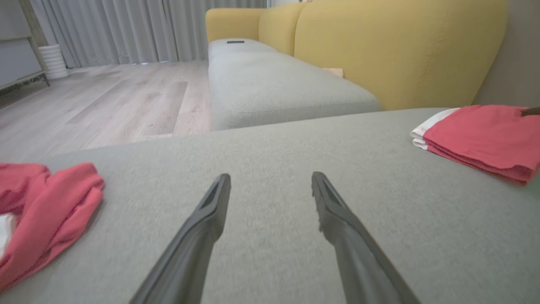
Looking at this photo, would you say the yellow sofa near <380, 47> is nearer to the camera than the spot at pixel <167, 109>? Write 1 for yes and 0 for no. 1
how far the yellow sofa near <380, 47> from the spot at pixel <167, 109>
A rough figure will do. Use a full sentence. The 3D distance between the yellow sofa near <380, 47> and the spot at pixel <167, 109> comes to 5 feet.
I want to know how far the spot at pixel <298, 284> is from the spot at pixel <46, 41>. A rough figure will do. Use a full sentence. distance from the spot at pixel <298, 284> to the spot at pixel <46, 41> is roughly 12 feet
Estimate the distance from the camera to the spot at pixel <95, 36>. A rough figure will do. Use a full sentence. In this image, the depth of the spot at pixel <95, 36> is roughly 9 feet.
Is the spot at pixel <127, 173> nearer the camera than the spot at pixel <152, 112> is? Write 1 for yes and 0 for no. 1
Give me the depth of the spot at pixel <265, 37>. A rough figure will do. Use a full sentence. The camera's distance to the spot at pixel <265, 37> comes out to 7 feet.
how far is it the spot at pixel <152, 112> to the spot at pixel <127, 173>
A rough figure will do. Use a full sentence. The actual distance between the spot at pixel <152, 112> and the spot at pixel <127, 173> is close to 5 feet.
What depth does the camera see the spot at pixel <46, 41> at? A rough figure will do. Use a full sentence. The spot at pixel <46, 41> appears at a camera distance of 8 feet.
